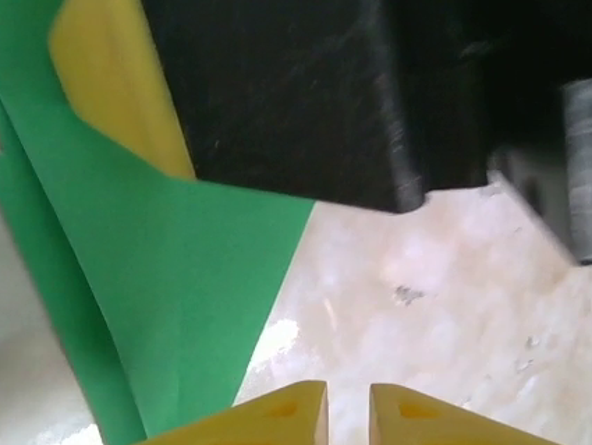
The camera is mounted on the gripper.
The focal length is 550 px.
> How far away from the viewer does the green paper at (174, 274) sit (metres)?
0.129 m
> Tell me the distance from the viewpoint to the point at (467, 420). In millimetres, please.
75 mm
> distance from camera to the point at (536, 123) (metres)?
0.060 m
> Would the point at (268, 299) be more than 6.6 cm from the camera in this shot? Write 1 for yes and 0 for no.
1
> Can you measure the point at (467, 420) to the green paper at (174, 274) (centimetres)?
7.6 cm
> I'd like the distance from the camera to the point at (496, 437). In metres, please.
0.070 m
